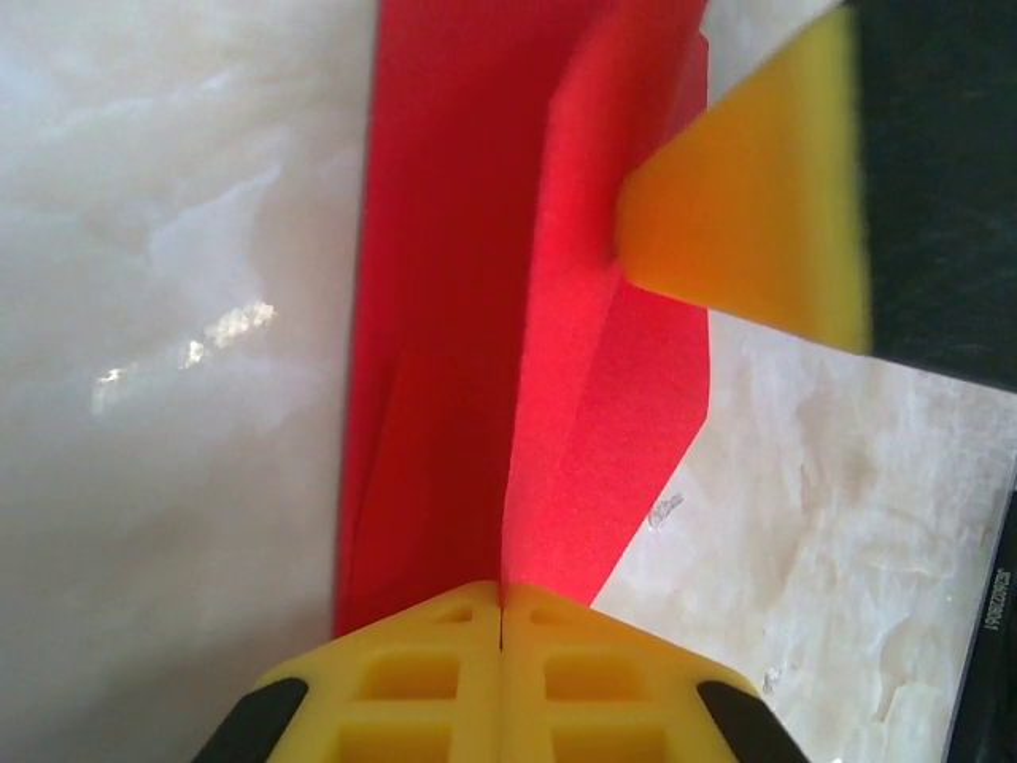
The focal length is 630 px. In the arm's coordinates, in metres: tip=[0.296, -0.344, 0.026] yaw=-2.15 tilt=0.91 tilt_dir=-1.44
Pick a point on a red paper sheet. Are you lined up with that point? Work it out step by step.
Red paper sheet: at (485, 207)
Where the gripper would land if lowered straight down: (457, 601)
Offset right in the picture ≈ -0.002 m
Offset up in the picture ≈ 0.063 m
Picture right, in the arm's axes = (cos(yaw), sin(yaw)) = (cos(-2.15), sin(-2.15)) = (-0.547, -0.837)
Picture up, in the arm's axes = (-sin(yaw), cos(yaw)) = (0.837, -0.547)
Move = offset right * picture right + offset up * picture up = -0.002 * (-0.547, -0.837) + 0.063 * (0.837, -0.547) = (0.054, -0.033) m
New position = tip + move = (0.296, -0.344) + (0.054, -0.033) = (0.350, -0.377) m
Distance to move = sqrt(0.054^2 + (-0.033)^2) = 0.063 m
Lined up (within 0.02 m)? 0.063 >= 0.02, so no
